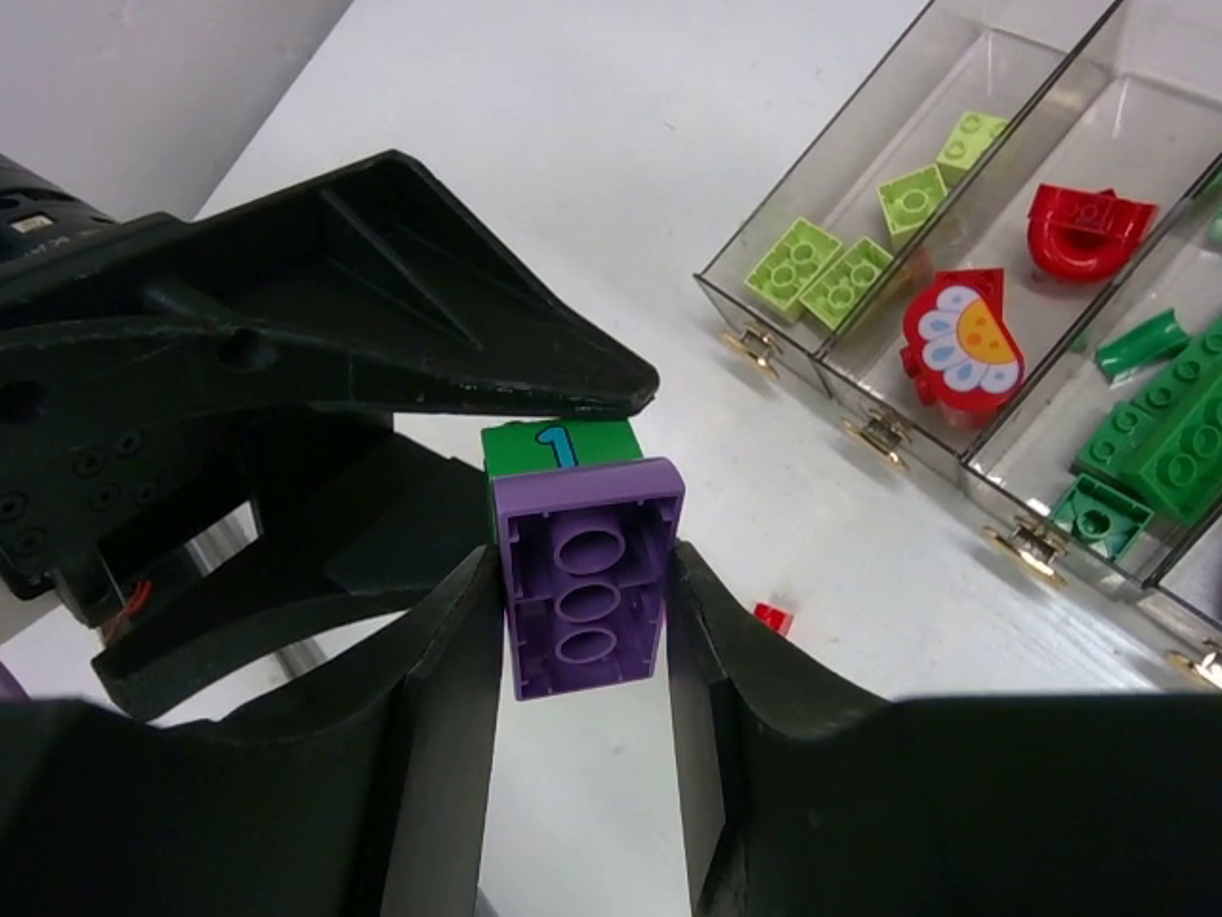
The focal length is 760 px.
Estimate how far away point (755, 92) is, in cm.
47.7
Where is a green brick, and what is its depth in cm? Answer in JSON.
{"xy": [808, 247], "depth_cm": 41.2}
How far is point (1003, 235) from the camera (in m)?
0.388
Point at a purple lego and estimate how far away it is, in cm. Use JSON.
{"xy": [583, 533], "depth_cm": 14.1}
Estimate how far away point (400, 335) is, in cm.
14.9
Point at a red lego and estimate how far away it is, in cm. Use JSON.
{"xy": [961, 358], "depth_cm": 32.7}
